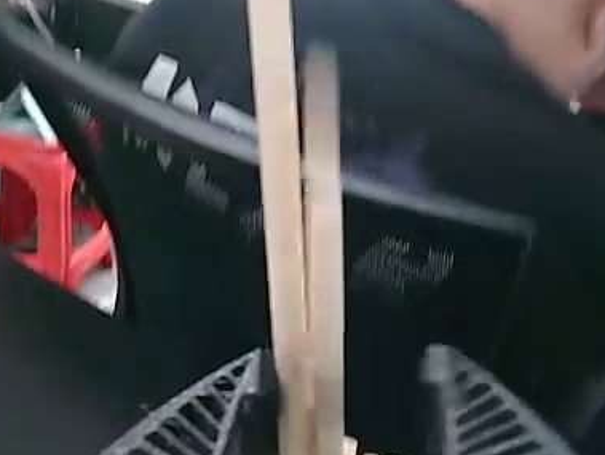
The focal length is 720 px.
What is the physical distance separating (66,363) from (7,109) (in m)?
1.081

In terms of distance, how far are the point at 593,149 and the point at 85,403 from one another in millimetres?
354

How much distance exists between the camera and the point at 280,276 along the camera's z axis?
0.138 m

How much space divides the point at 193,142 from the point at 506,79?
0.649 feet

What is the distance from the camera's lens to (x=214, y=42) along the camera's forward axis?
1.595 feet

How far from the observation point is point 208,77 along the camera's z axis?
48.4cm

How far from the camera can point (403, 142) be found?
0.449 metres

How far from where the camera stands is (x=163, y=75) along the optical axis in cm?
50.1

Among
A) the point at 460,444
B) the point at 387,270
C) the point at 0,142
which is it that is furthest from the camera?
the point at 0,142

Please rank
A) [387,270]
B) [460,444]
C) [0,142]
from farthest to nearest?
1. [0,142]
2. [387,270]
3. [460,444]

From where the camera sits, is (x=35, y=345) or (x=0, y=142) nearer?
(x=35, y=345)

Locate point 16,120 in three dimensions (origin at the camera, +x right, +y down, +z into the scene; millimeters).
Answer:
(-544, -204, 1417)

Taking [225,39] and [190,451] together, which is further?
[225,39]

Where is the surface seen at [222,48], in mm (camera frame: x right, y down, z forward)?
(-52, -118, 483)

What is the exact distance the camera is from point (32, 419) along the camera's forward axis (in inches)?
16.88

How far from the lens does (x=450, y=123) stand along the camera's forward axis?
17.54 inches

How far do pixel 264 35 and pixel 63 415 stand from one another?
0.359 meters

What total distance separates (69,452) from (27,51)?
10.23 inches

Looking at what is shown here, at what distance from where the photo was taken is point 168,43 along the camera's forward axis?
0.505 metres

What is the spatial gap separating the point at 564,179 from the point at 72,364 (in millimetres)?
335

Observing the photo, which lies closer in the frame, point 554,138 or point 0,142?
point 554,138

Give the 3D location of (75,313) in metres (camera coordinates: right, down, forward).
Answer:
(-0.161, 0.062, 0.523)

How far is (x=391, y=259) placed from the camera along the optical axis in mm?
434
